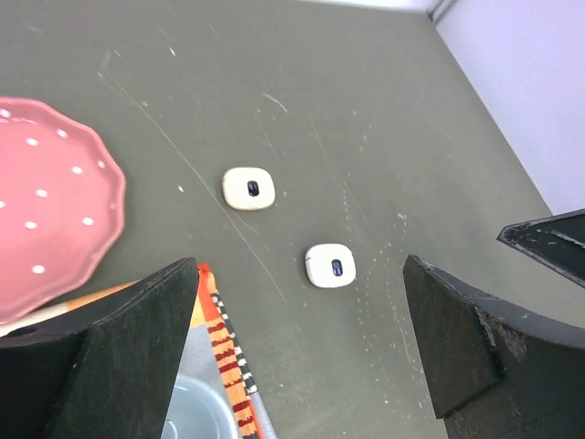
1. How far is it from the spot at pixel (193, 133) over to the spot at pixel (253, 422) in centimetres?
~28.9cm.
2. How far is it from the spot at pixel (321, 112) over to the spot at pixel (314, 48) in centimetres?
~12.4cm.
3. How far is it from the spot at pixel (122, 293) over to the spot at pixel (220, 88) in centimetres?
~37.9cm.
4. Looking at this photo, what's the depth of the spot at pixel (220, 88) in centimetres?
~43.4cm.
5. depth of the spot at pixel (193, 133)
Give it in centimetres.
~39.1cm.
6. From this vantage point, how far off is the spot at pixel (331, 241) in centimetres?
~40.4cm.
7. Which is closer: the spot at pixel (122, 293), the spot at pixel (321, 112)?
The spot at pixel (122, 293).
